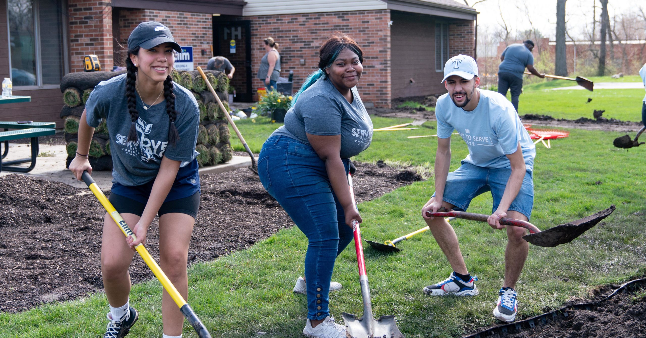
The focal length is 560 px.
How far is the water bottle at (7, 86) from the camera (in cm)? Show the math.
Opposite edges: (7, 77), (6, 97)
True size ≈ 31.6 cm
Apparent size = √((7 - 6)² + (97 - 77)²) = 20 px
Depth = focal length × true size / apparent size = 560 × 31.6 / 20 = 884.8 cm
